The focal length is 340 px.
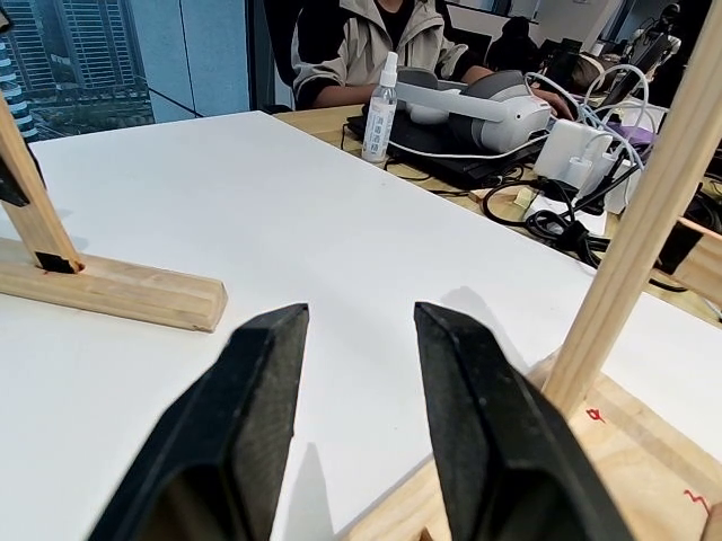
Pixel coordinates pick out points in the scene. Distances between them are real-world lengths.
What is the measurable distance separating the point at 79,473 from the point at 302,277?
182 mm

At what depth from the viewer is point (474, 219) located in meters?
0.426

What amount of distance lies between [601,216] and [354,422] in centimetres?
44.7

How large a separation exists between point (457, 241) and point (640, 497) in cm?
26.4

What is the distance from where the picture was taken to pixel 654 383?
0.864 feet

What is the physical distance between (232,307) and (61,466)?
12.6cm

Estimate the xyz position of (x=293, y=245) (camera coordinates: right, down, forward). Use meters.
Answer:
(-0.064, -0.043, 0.324)

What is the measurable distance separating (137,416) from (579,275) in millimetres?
405

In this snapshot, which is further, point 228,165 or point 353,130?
point 353,130

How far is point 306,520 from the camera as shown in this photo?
0.161 meters

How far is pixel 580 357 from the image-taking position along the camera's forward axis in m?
0.174

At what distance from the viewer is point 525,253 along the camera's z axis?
383 millimetres

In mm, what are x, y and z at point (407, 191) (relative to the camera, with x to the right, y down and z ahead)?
(62, -134, 459)

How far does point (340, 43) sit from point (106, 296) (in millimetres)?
1012

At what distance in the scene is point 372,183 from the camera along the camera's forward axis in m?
0.459

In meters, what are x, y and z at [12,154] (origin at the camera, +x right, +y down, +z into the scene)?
(-0.178, -0.070, 0.172)

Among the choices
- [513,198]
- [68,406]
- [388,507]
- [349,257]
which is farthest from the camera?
[513,198]

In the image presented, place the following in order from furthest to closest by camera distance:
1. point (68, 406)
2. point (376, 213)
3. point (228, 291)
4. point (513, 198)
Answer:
point (513, 198)
point (376, 213)
point (228, 291)
point (68, 406)

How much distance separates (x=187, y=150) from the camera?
0.439m

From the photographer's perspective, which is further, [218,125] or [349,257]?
[218,125]

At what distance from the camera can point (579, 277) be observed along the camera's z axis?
0.361 metres

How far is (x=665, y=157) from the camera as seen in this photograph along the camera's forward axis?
5.48 inches

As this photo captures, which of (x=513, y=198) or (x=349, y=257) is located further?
(x=513, y=198)
